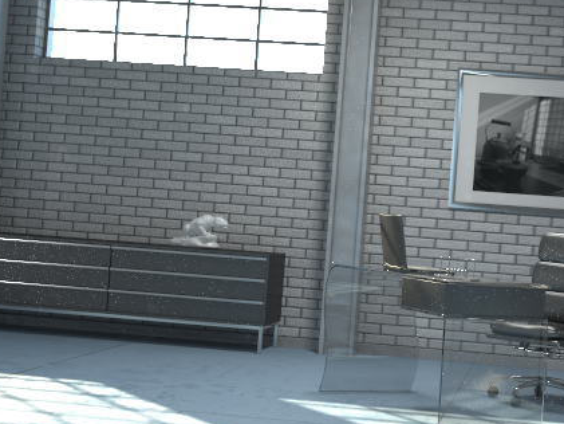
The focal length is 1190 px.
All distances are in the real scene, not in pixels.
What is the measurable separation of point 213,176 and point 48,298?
1443 mm

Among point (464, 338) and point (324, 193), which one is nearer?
point (464, 338)

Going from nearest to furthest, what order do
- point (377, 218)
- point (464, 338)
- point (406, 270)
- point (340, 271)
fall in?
point (464, 338)
point (406, 270)
point (340, 271)
point (377, 218)

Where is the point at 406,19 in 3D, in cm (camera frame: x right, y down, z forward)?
(90, -140, 859)

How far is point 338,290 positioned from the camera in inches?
263

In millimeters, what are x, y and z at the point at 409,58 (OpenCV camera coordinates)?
(923, -1116, 8582)

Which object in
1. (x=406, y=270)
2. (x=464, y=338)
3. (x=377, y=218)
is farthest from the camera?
(x=377, y=218)

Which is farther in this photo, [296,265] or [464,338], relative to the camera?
[296,265]

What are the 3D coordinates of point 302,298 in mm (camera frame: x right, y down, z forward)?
(152, 630, 8726)

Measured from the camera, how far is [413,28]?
8579mm

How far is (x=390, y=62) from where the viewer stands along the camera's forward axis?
8607 millimetres

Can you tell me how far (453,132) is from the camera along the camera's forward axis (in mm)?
8478

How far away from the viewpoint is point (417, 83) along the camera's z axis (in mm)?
8566

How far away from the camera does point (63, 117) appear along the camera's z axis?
914 cm

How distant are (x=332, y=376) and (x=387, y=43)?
117 inches

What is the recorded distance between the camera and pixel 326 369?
6594mm

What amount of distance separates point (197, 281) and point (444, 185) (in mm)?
1871

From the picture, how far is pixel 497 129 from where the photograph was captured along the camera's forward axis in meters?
8.42

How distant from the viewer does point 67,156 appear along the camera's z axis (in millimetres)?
9128

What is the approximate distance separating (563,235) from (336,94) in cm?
243

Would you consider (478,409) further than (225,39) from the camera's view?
No

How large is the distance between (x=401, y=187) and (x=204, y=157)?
1.48m

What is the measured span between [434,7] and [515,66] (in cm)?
73
